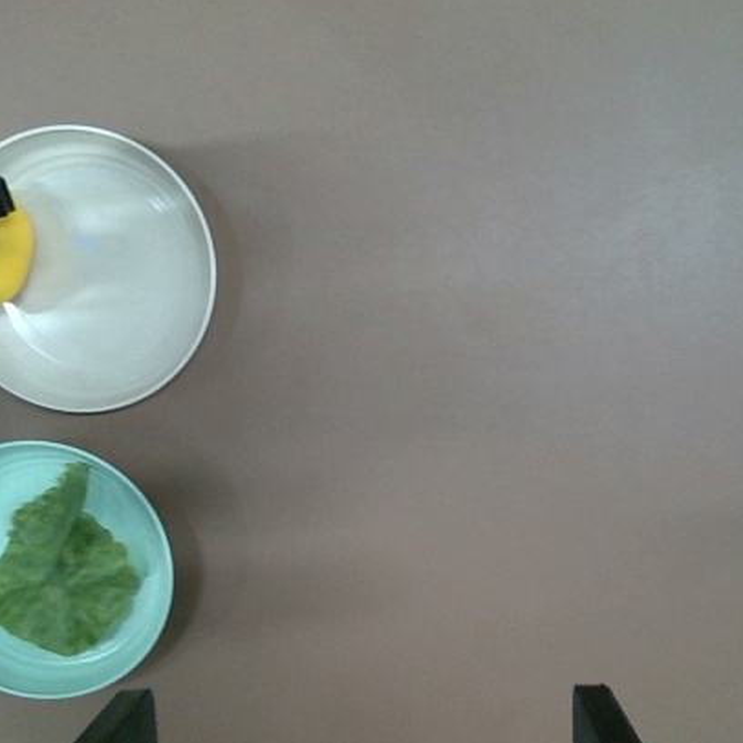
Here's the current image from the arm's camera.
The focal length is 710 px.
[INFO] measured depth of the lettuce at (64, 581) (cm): 52.6
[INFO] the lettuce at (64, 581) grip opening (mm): 108
